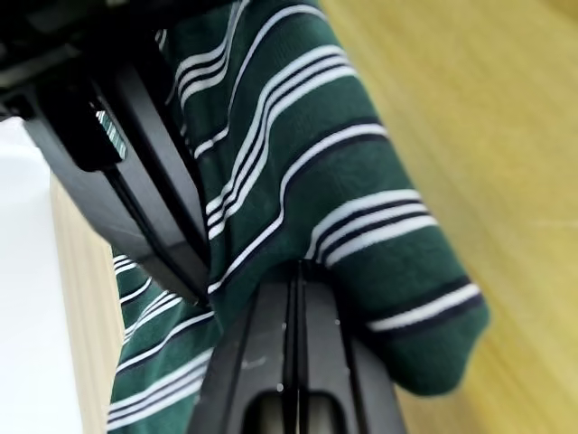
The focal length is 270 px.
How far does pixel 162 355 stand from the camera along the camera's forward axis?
0.407ft

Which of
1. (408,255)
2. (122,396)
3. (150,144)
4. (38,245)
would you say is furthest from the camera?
(38,245)

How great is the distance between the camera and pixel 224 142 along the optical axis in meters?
0.109

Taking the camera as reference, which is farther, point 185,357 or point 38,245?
point 38,245

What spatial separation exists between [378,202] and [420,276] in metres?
0.020

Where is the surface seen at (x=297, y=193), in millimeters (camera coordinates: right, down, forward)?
(1, -13, 81)

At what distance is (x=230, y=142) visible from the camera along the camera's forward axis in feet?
0.354

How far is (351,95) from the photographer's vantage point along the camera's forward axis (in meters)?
0.071

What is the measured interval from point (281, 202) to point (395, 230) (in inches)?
1.55

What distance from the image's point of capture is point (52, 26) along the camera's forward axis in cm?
7.4

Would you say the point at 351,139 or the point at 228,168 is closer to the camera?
the point at 351,139

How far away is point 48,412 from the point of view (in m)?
0.461

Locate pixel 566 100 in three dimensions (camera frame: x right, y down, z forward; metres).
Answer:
(0.127, -0.062, 0.124)

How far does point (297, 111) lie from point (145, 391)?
0.131 meters

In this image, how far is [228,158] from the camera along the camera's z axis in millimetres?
109

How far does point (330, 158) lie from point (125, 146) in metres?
0.068

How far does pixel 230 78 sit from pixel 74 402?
64.7 centimetres

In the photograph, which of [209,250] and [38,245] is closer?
[209,250]

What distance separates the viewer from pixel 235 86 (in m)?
0.099

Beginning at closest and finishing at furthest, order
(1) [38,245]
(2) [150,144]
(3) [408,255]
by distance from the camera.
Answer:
(3) [408,255] < (2) [150,144] < (1) [38,245]

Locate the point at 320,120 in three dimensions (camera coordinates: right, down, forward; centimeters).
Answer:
(0.7, -3.1, 7.4)

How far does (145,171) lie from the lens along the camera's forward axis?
91 millimetres

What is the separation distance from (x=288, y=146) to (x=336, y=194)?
0.85 inches
